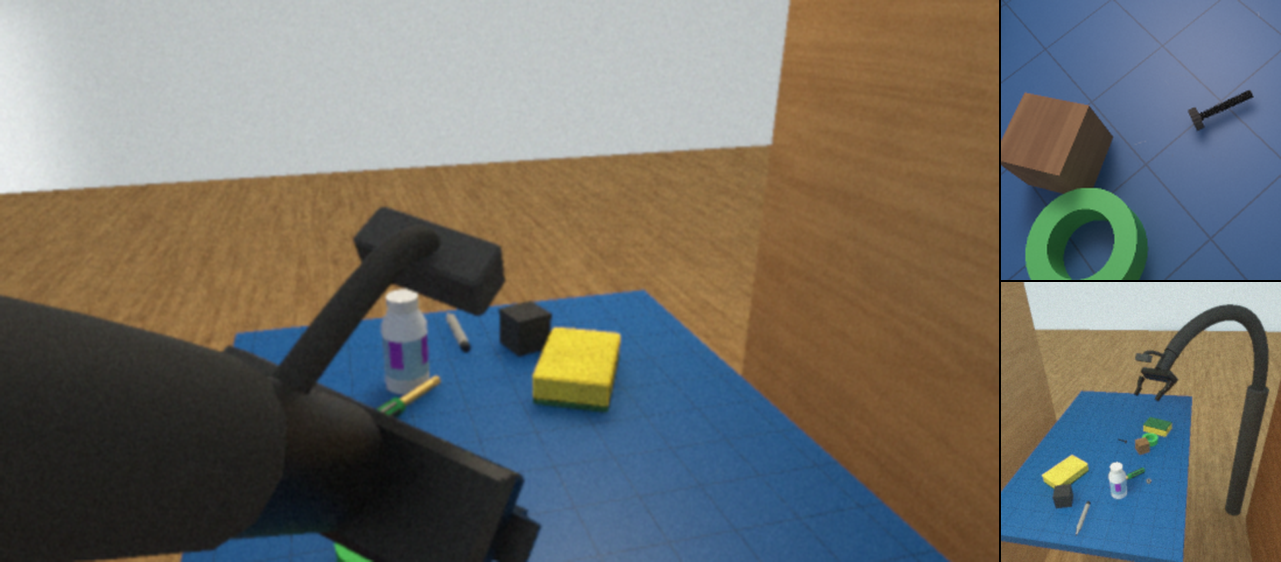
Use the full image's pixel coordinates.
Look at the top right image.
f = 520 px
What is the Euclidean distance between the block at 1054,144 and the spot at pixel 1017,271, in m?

0.068 metres.

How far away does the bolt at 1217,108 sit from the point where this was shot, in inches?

10.4 inches.

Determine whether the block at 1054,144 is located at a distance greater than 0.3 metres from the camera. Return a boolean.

False

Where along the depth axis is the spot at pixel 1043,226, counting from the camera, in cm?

25.1 centimetres.

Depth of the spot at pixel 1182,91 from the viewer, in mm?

283 millimetres.

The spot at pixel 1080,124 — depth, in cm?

24.8 centimetres.

